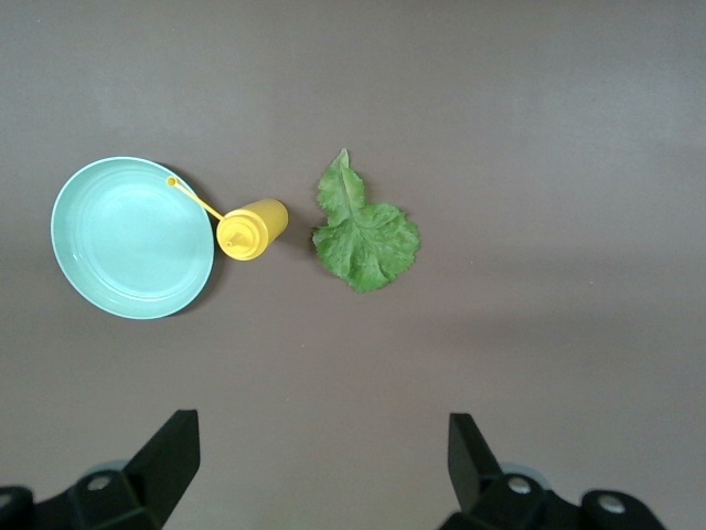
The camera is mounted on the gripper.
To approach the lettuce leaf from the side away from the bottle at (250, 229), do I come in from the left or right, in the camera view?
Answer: right
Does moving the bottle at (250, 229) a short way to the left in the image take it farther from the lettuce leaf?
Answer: yes
